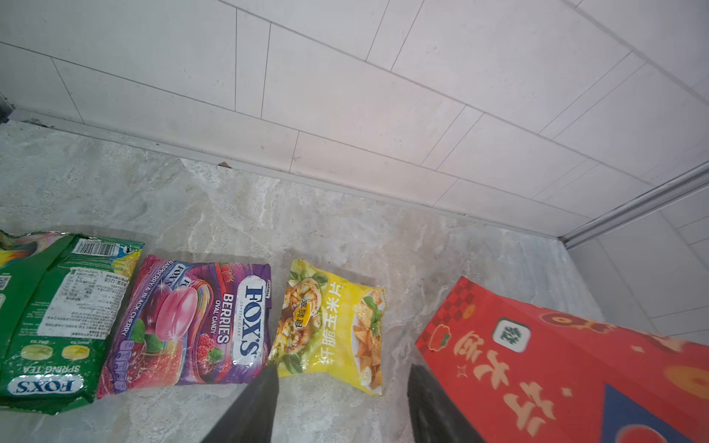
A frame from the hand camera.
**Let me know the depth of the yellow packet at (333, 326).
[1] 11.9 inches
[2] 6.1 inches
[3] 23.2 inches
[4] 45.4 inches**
[1] 11.9 inches

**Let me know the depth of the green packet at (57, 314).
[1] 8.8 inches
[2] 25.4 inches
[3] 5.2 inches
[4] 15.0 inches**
[1] 8.8 inches

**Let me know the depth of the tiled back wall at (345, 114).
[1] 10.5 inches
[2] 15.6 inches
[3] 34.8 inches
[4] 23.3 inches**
[2] 15.6 inches

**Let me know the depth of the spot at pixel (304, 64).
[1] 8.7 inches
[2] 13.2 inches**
[2] 13.2 inches

